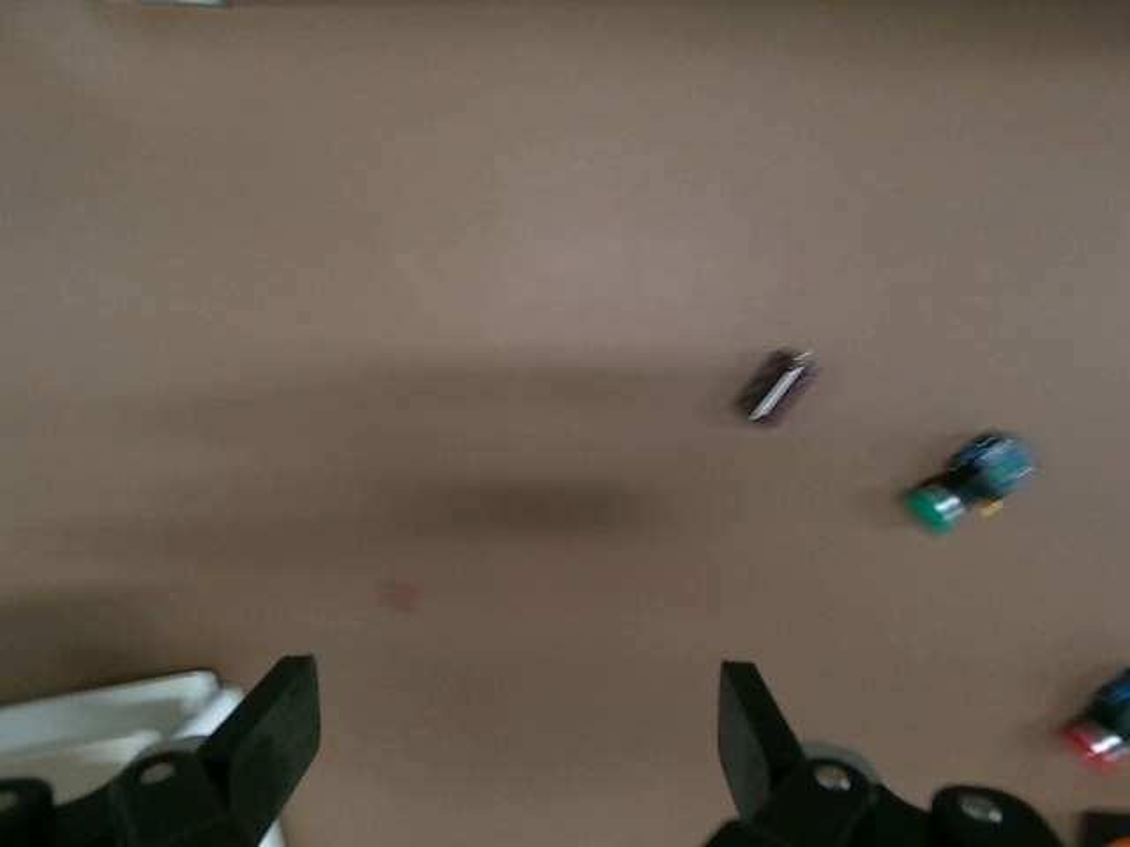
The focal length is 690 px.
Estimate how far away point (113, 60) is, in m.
0.463
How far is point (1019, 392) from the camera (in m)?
0.482
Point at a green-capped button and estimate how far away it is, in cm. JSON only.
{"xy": [963, 486], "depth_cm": 47.2}
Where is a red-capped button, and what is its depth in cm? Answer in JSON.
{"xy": [1099, 733], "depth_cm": 50.3}
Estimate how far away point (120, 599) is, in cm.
52.7
